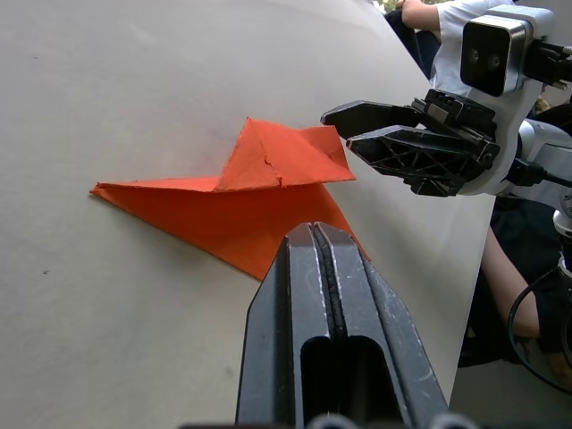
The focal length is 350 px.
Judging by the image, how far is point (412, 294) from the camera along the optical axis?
0.263 meters

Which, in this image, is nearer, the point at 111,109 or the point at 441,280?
the point at 111,109

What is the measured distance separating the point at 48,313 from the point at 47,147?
0.234 ft

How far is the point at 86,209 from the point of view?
0.147 meters

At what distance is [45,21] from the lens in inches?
6.94

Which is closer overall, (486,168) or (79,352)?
(79,352)

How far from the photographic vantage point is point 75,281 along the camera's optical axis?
133mm

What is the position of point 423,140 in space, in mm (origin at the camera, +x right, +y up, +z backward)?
(84, 43, -214)

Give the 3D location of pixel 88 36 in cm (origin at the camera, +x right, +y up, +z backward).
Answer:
(-10.7, 9.6, -19.0)

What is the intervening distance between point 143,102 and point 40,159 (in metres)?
0.065

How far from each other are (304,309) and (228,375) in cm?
10.7

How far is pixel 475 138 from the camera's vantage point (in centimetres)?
21.9

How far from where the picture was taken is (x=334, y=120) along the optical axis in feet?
0.814

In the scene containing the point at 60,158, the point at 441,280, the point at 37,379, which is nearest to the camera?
the point at 37,379

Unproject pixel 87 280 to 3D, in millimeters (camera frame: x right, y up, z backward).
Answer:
(-77, -26, -135)

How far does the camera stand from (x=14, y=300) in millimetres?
119

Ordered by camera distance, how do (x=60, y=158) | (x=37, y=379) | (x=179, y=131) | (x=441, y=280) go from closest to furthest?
(x=37, y=379) → (x=60, y=158) → (x=179, y=131) → (x=441, y=280)

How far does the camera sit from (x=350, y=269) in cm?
7.0

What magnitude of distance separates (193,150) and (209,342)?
4.02 inches

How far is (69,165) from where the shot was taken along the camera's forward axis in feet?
0.496

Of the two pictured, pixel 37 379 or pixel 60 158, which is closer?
pixel 37 379

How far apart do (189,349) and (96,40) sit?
0.559 ft

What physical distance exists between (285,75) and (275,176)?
16.8cm
